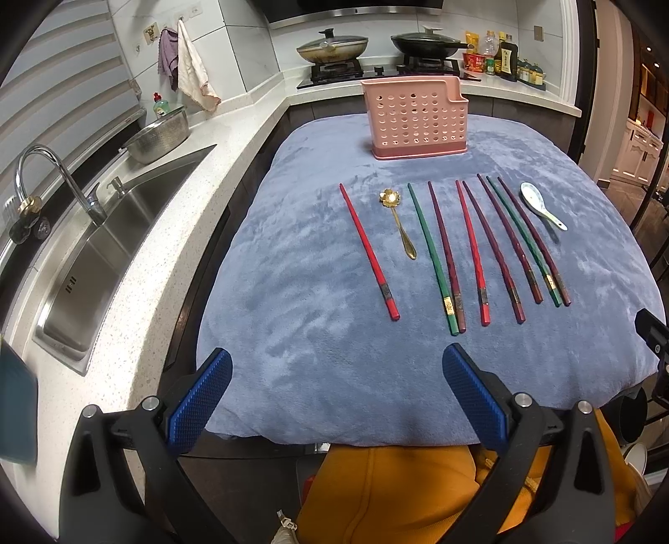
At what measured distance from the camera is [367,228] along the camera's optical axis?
320 mm

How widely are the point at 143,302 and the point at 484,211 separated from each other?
0.46 meters

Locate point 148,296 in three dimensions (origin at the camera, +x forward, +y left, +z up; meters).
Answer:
(0.249, 0.225, -0.030)

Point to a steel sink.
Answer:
(95,259)

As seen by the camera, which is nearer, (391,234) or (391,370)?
(391,370)

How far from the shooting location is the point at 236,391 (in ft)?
0.74

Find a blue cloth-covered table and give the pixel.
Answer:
[293,271]

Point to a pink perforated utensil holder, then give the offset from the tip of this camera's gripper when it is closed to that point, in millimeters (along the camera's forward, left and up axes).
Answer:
(414, 121), offset (238, -135, 290)

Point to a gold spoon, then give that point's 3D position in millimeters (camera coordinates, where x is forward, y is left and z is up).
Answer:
(399, 224), at (315, -81, 60)

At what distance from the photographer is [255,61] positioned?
783 millimetres

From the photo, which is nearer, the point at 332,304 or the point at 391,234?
the point at 332,304

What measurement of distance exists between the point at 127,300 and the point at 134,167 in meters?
0.78

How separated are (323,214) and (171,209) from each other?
267 mm

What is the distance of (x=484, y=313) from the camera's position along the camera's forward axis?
217mm

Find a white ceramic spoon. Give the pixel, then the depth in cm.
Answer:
(540, 205), 28.5 cm

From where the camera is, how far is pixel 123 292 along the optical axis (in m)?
0.26

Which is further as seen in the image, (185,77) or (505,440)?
(185,77)

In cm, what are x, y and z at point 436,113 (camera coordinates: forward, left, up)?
(35.4, -17.3, 27.0)

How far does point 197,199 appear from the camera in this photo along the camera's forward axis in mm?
366

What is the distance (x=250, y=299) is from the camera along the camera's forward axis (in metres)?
0.28

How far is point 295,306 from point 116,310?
0.810 ft

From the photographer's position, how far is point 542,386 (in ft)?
0.53

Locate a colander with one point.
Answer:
(160,136)
